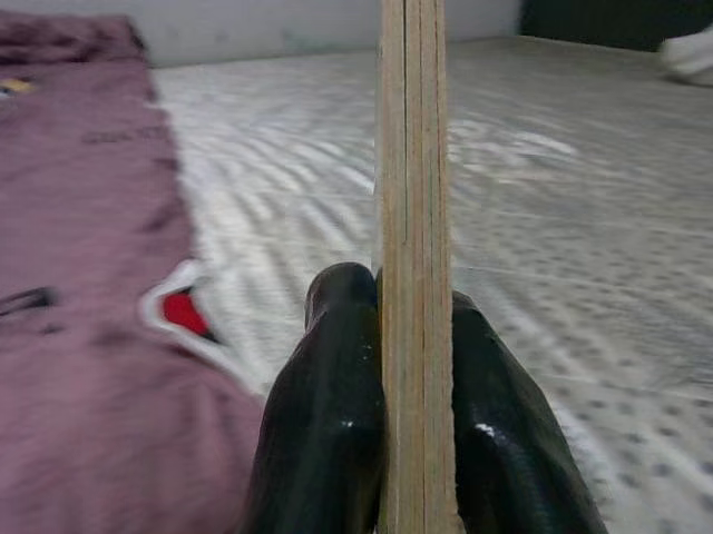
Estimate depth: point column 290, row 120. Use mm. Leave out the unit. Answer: 726
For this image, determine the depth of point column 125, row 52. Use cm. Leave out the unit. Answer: 102.4
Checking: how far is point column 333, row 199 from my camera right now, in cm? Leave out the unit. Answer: 47.6
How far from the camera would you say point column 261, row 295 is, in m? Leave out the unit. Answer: 0.334
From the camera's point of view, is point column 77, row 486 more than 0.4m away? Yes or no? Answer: no
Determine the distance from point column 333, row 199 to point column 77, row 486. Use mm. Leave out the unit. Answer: 358
